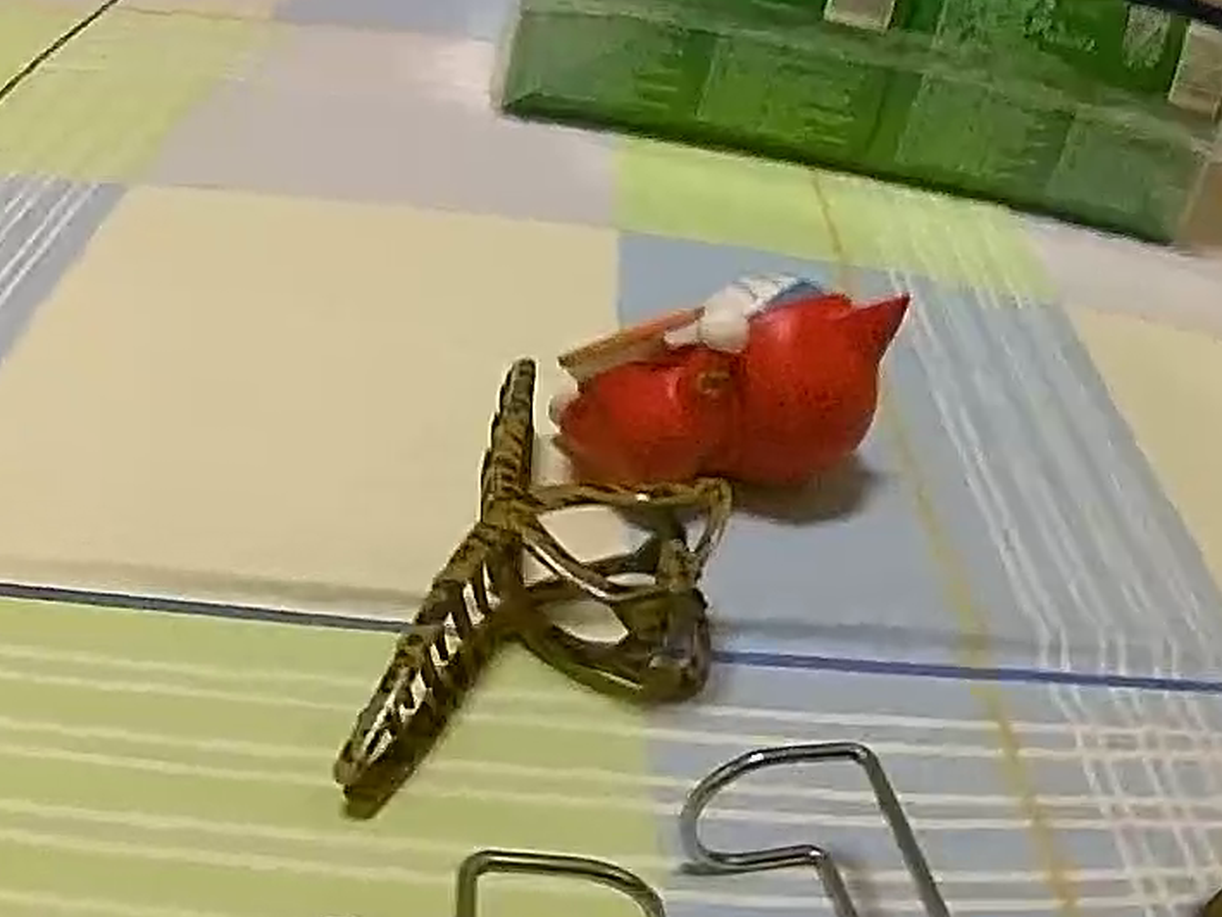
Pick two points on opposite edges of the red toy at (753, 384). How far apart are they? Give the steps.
True size: about 6.3 cm
Edges: (575, 380), (878, 387)
Apparent size = sqrt((878 - 575)^2 + (387 - 380)^2) = 303 px
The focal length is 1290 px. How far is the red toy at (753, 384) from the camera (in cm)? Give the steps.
Distance from the camera = focal length * true size / apparent size = 1290 * 6.3 / 303 = 26.8 cm
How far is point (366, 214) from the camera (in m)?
0.345
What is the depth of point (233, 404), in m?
0.268
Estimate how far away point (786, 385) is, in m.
0.256
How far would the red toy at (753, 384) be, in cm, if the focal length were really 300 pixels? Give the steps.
Distance from the camera = focal length * true size / apparent size = 300 * 6.3 / 303 = 6.2 cm
